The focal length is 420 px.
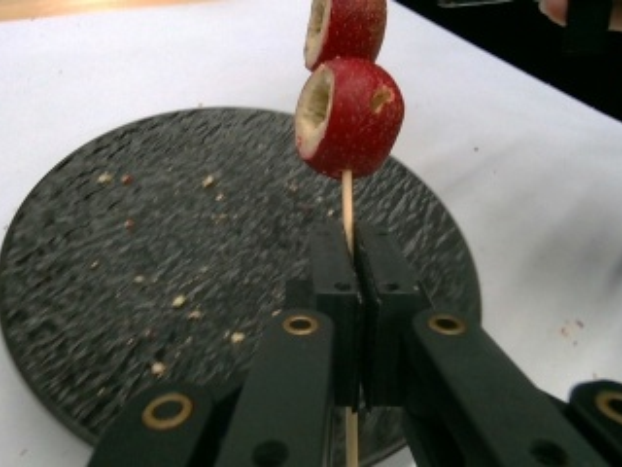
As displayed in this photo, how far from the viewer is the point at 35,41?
31.1 cm

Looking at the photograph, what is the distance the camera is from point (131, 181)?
0.694 ft

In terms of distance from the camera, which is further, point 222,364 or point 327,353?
point 222,364

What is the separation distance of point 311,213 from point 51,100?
0.615 feet

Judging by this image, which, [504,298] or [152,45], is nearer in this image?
[504,298]

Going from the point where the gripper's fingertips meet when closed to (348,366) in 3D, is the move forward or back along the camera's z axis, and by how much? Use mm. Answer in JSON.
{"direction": "back", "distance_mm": 34}

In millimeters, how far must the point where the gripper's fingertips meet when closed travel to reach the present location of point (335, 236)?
13

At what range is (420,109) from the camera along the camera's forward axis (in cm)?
35.3

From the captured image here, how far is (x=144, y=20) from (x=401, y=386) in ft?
1.297

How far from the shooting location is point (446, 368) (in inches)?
2.39

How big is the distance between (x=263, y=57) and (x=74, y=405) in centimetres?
31.1

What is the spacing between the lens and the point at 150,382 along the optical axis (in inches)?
5.80

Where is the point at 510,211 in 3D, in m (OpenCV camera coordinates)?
(0.133, -0.015, 0.283)

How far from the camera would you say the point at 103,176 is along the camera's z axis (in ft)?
0.677

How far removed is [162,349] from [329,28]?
12.5 cm

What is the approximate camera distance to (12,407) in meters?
0.147

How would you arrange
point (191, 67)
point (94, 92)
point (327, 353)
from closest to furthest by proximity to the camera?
point (327, 353), point (94, 92), point (191, 67)

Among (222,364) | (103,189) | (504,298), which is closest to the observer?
(222,364)

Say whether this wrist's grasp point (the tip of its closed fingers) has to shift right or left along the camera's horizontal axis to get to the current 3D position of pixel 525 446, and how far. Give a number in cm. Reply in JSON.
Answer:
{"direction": "right", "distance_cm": 1.6}

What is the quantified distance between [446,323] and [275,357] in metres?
0.030

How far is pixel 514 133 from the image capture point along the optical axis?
0.358m

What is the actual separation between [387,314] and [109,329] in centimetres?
12.3

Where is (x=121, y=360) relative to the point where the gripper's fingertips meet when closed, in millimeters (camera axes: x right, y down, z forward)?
(-76, 38, 36)

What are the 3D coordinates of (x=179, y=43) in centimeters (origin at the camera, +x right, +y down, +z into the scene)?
(-11.0, -15.9, 35.0)

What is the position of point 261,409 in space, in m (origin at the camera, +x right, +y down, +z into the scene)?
(-0.006, 0.022, 0.053)

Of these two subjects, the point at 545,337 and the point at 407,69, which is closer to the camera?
the point at 545,337

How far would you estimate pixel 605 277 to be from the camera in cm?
25.5
